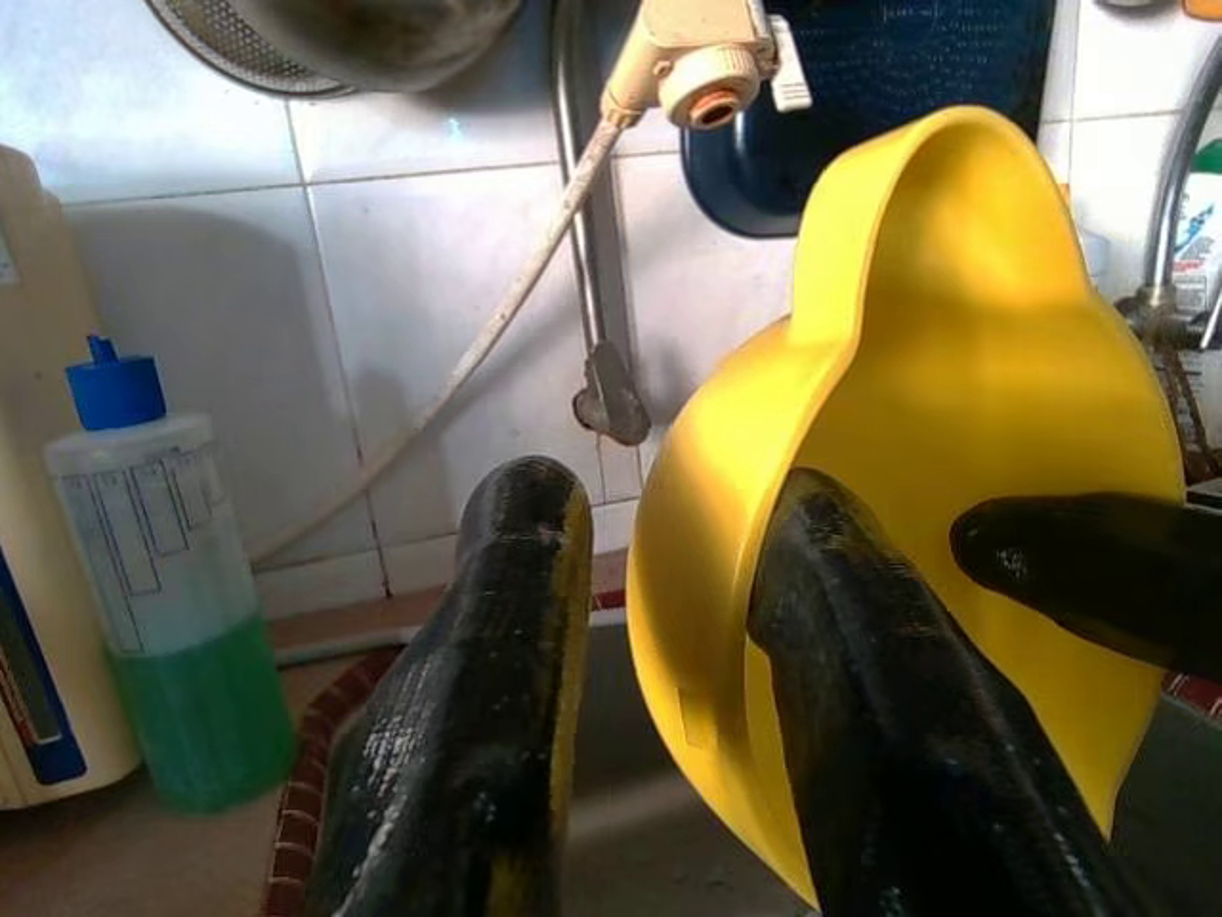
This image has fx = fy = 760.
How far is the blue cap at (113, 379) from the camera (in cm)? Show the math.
Real size ≈ 3.7 cm
Endpoints: (103, 338), (125, 427)
Size in pixels = √((125 - 103)² + (427 - 338)²) = 92 px
Depth = focal length · real size / size in pixels = 760 · 3.7 / 92 = 30.6 cm
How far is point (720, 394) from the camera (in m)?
0.113
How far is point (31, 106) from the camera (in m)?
0.417
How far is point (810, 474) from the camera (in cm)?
9.6
